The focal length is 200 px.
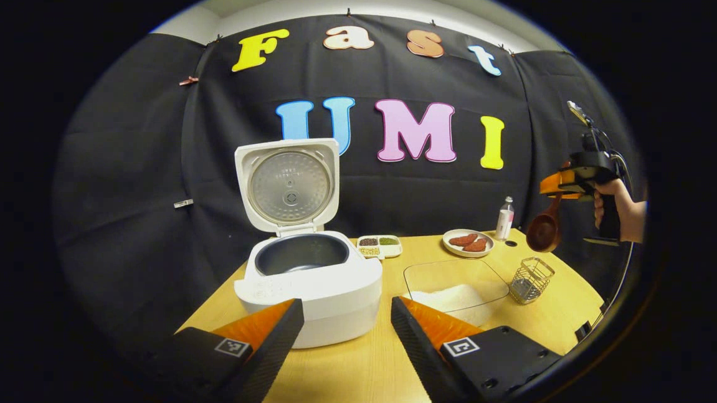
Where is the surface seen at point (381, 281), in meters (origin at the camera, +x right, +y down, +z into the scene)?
(0.036, 0.132, 0.271)

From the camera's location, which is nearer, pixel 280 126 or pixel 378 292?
pixel 378 292

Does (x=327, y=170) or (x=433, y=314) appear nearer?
(x=433, y=314)

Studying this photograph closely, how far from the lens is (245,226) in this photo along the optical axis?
821 millimetres

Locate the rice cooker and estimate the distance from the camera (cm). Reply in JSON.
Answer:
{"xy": [309, 275], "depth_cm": 25.3}

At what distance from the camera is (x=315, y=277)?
25.2cm

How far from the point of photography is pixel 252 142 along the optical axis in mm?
757

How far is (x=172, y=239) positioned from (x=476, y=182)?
1419mm

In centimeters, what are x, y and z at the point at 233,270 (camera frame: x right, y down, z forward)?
(-63.6, 39.7, 81.7)

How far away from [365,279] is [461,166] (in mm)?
769

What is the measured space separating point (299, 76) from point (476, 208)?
1.051m

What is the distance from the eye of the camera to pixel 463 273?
19.11 inches

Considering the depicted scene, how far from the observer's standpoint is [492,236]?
0.720m

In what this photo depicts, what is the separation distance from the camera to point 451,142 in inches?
30.35

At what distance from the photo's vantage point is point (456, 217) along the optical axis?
84.3cm

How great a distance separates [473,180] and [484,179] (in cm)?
6.6

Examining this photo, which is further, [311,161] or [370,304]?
[311,161]

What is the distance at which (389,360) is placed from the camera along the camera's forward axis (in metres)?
0.244
